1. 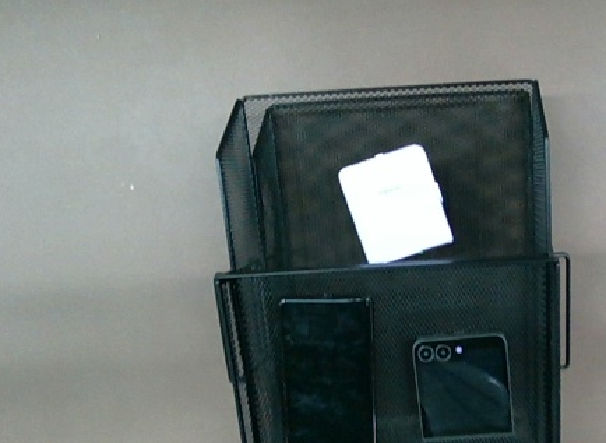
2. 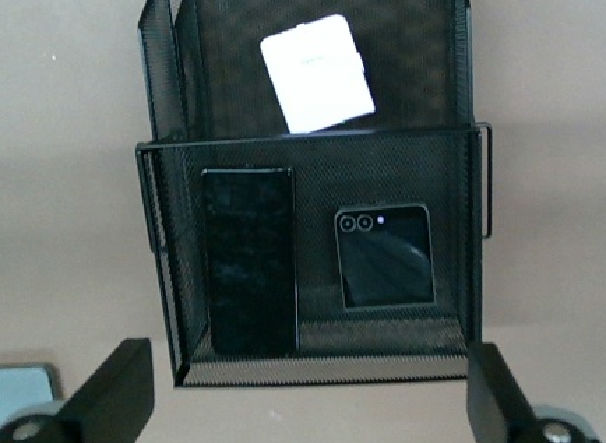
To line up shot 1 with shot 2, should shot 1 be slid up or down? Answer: Up.
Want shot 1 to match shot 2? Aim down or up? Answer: Down.
